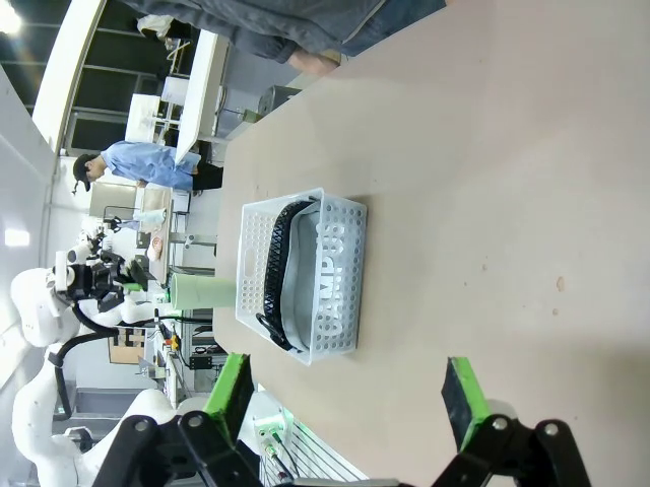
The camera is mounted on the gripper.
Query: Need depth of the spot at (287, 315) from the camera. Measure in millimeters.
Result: 451 millimeters
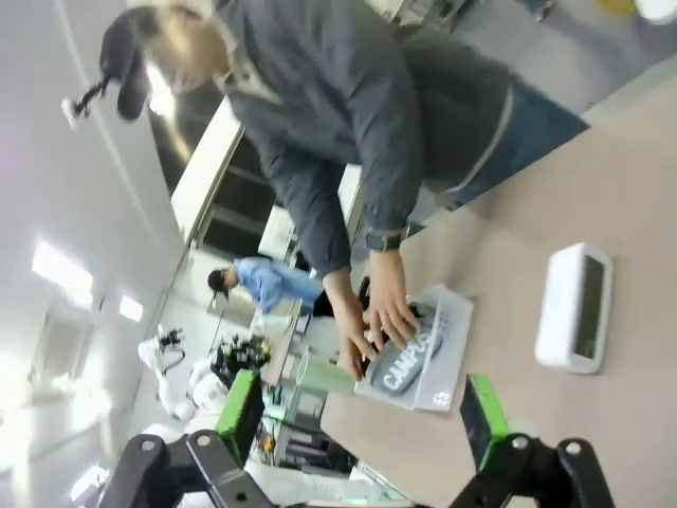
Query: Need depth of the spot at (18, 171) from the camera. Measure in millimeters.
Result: 1587 millimeters
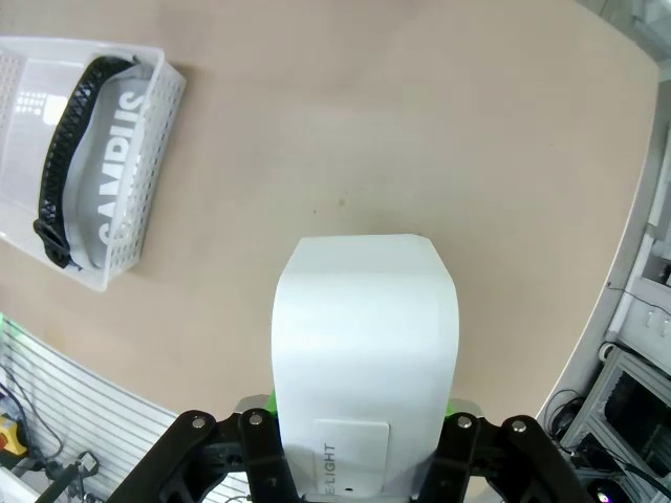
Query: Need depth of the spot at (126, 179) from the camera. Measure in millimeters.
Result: 275 millimeters
